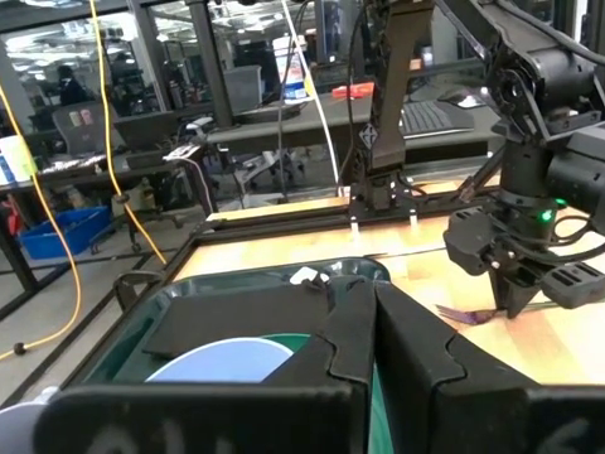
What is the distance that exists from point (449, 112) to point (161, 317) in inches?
38.90

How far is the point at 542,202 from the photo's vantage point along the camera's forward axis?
357 millimetres

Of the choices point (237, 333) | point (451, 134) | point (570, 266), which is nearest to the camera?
point (570, 266)

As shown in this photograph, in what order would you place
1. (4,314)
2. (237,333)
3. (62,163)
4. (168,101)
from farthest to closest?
(168,101)
(4,314)
(62,163)
(237,333)

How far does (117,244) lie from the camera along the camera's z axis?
125.33 inches

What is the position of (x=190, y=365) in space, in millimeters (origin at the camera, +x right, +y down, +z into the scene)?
(-97, 121, 363)

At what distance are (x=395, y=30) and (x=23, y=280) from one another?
2.956 m

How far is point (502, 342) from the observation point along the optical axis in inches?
16.28

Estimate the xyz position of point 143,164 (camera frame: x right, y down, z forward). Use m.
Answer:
(-0.761, -0.299, 2.031)

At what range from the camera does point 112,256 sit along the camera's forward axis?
3.006 m

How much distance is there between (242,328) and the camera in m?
0.520

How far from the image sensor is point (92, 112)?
326.5 centimetres

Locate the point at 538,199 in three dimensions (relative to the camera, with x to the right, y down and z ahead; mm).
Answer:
(218, -25, 359)

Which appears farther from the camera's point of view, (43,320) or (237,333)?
(43,320)

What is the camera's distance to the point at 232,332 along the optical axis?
1.692 ft

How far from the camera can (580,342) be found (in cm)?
39.1

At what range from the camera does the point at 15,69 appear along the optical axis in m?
3.601

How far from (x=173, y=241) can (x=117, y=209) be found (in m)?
0.725

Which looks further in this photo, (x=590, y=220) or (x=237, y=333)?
(x=237, y=333)

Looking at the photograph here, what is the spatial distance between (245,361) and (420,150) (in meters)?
0.771

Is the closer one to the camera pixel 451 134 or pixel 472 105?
pixel 451 134

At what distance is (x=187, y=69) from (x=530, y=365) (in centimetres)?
354.8

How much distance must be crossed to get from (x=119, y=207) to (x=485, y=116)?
3.005 metres
